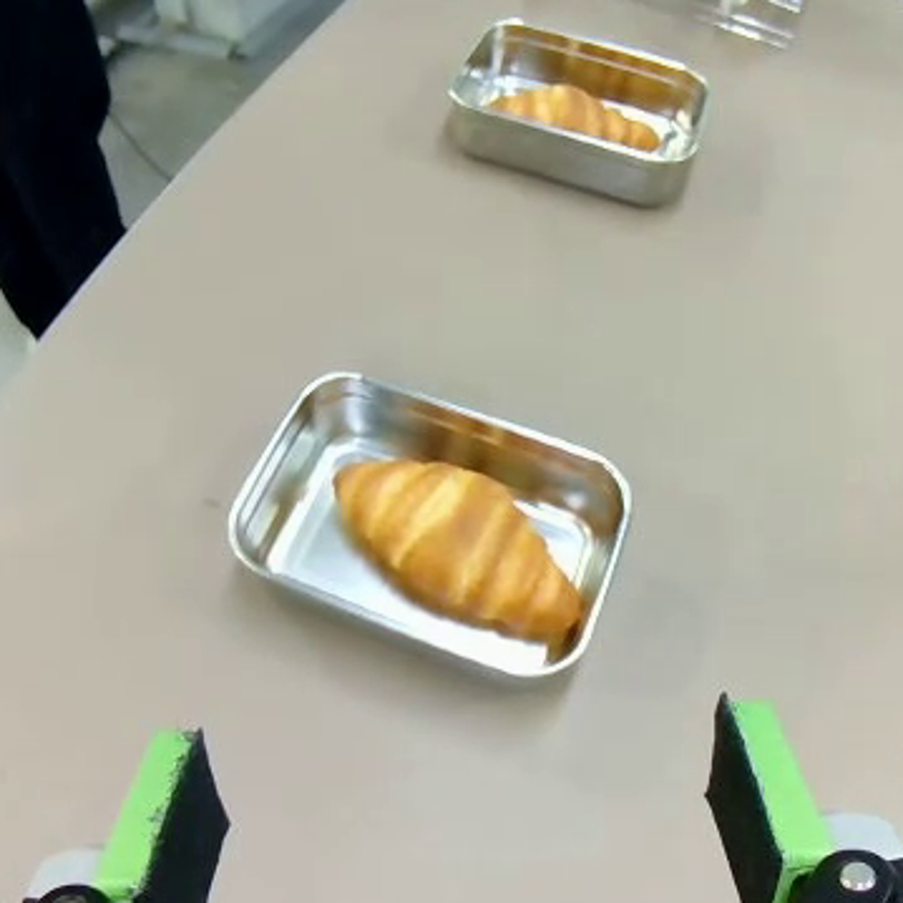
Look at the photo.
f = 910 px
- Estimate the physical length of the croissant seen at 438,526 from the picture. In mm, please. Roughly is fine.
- 123 mm or so.
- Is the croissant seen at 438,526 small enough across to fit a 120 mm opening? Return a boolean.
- True
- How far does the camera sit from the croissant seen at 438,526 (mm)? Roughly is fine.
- It's about 460 mm away.
